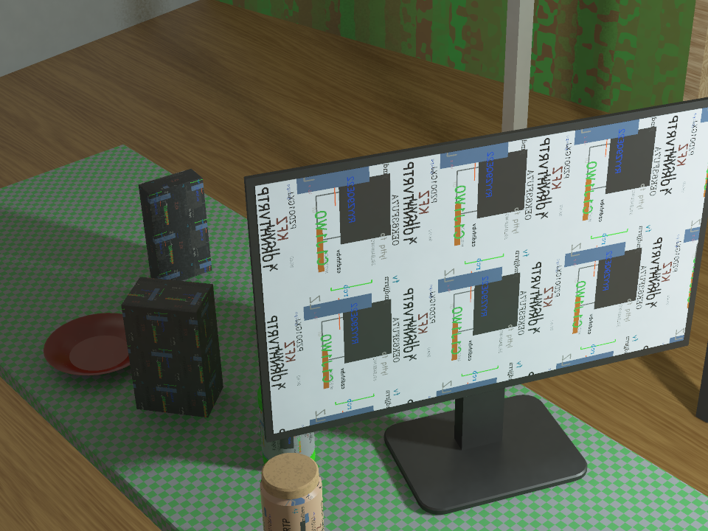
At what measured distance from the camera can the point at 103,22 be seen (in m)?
5.137

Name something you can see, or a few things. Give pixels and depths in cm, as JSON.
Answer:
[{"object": "plate", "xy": [88, 345], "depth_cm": 173.2}, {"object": "monitor", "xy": [476, 287], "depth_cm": 137.5}]

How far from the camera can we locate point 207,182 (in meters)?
4.016

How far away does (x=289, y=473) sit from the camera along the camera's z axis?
4.247 feet

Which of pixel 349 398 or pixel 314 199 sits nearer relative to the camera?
pixel 314 199

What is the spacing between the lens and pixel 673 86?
418.6 cm

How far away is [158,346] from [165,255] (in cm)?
32.0

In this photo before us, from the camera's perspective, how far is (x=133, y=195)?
2122 mm

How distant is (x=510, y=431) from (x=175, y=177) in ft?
2.112

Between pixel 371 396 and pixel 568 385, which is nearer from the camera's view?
pixel 371 396

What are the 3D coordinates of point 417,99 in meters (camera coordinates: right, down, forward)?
(0.237, -0.625, 4.545)

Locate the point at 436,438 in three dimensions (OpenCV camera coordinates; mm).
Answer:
(104, 219, 1532)

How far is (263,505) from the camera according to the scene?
1303 millimetres

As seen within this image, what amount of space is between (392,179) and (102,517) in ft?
5.474

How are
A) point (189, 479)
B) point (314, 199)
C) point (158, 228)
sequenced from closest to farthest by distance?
point (314, 199) < point (189, 479) < point (158, 228)

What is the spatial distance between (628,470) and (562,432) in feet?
0.316

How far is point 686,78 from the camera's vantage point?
3.437m

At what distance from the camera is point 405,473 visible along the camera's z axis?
1.479m
